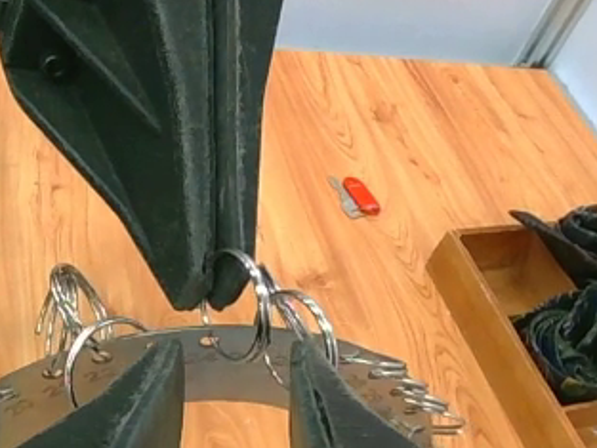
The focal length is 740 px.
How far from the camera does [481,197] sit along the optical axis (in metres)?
0.750

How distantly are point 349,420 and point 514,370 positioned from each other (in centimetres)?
49.4

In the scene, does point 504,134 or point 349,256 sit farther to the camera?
point 504,134

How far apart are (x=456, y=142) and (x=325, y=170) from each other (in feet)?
0.578

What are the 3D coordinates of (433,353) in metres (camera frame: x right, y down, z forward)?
(0.108, 0.104, 0.592)

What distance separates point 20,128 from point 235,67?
0.527 m

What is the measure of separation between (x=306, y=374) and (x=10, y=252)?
470 millimetres

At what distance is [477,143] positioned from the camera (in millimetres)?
812

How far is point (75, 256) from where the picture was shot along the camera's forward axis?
55.3cm

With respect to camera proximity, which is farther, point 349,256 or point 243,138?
point 349,256

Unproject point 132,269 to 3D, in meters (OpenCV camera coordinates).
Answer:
(-0.127, 0.035, 0.561)

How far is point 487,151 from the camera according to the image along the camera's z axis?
80.9 centimetres

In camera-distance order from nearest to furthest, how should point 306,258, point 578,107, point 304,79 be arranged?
1. point 306,258
2. point 304,79
3. point 578,107

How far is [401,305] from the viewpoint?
2.023ft

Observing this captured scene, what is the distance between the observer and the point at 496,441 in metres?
0.551

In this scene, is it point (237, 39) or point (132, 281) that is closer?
point (237, 39)

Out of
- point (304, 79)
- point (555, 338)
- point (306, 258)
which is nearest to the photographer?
point (555, 338)

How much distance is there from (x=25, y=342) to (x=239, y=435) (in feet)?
0.519

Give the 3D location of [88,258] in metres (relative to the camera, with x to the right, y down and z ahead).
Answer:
(-0.159, 0.026, 0.556)

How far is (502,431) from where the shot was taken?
558mm

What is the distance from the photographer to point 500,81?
0.917m

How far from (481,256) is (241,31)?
1.737 feet

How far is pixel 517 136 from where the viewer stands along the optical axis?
0.848 meters
